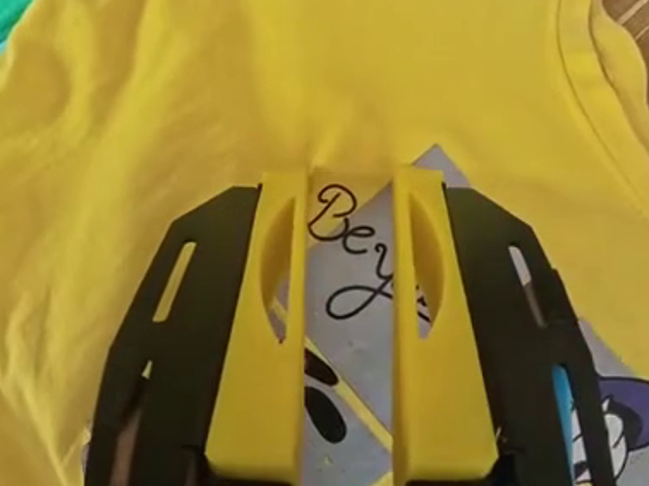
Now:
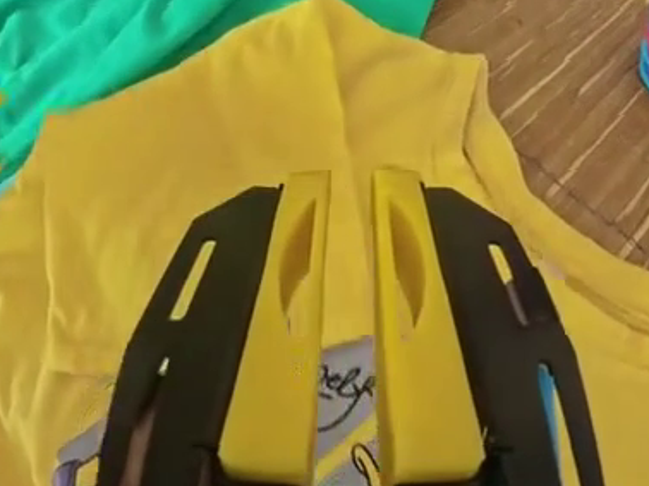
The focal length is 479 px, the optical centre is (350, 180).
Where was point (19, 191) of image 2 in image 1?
[12, 62]
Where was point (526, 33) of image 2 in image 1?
out of view
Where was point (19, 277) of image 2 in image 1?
[14, 183]
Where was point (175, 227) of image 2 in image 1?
[253, 114]
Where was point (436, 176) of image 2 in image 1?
[567, 79]
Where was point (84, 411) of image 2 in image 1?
hidden
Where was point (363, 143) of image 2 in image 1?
[480, 30]
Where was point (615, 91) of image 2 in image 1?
out of view
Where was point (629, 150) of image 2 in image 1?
out of view
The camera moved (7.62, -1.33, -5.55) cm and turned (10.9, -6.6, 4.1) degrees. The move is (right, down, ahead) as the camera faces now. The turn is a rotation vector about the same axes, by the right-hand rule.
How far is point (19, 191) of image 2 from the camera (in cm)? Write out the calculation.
Same point in image 1: (12, 62)
Lens distortion: too large to triangulate
Depth ≈ 25.1 cm
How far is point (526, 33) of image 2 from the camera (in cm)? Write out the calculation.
Same point in image 1: out of view, so can't triangulate
Depth ≈ 33.1 cm
